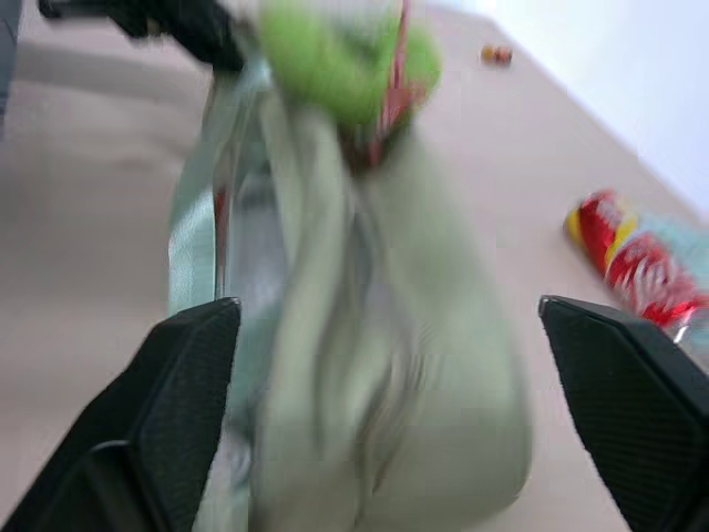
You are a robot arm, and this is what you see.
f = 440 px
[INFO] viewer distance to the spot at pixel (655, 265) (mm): 358
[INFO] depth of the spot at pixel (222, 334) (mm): 89
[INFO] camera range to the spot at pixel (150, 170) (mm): 326
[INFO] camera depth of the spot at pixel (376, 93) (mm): 147
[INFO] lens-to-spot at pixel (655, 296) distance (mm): 351
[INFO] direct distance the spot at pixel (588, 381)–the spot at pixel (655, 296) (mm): 335
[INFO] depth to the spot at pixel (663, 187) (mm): 587
